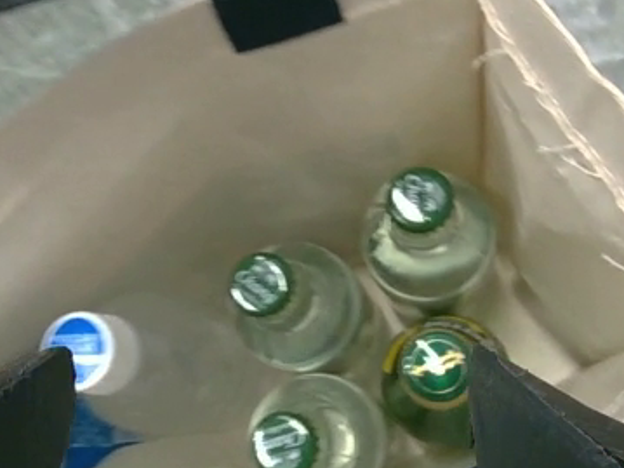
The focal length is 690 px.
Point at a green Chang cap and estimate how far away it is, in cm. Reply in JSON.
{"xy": [435, 355], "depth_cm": 24.6}
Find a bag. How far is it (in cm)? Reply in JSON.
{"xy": [245, 124], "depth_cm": 26.9}
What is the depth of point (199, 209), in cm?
30.8
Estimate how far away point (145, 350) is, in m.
0.27
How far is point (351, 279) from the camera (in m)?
0.34
